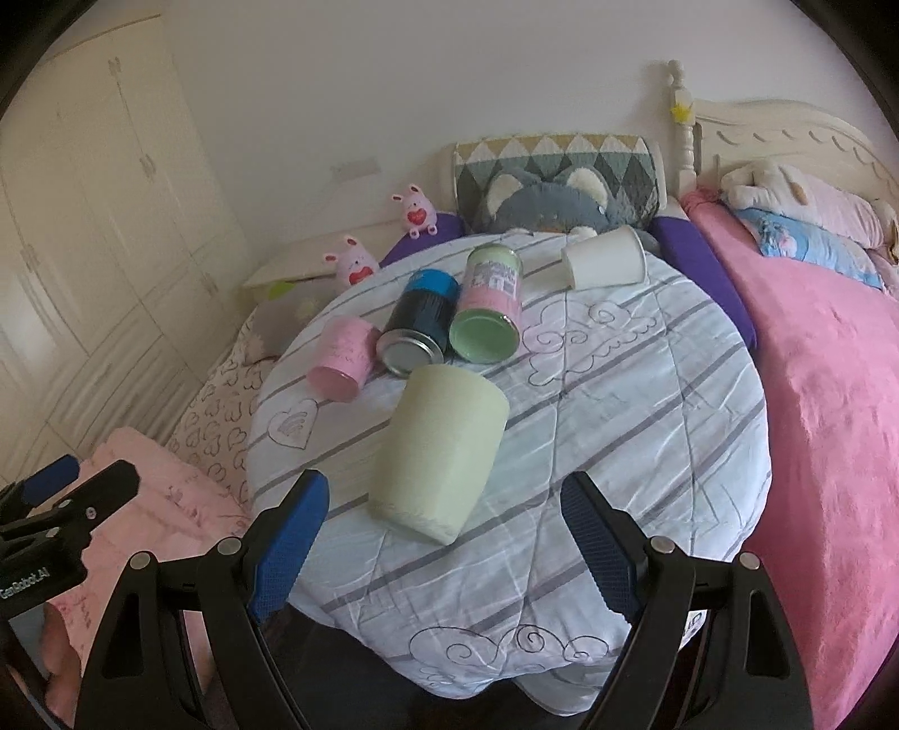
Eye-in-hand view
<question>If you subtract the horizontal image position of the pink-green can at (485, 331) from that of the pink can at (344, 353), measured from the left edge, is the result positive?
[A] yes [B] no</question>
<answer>B</answer>
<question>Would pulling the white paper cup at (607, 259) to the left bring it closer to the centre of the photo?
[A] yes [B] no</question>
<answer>A</answer>
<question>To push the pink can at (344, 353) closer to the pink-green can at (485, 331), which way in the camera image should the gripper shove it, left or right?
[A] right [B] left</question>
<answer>A</answer>
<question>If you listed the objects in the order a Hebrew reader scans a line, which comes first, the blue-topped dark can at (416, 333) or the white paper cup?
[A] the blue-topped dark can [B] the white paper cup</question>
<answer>B</answer>
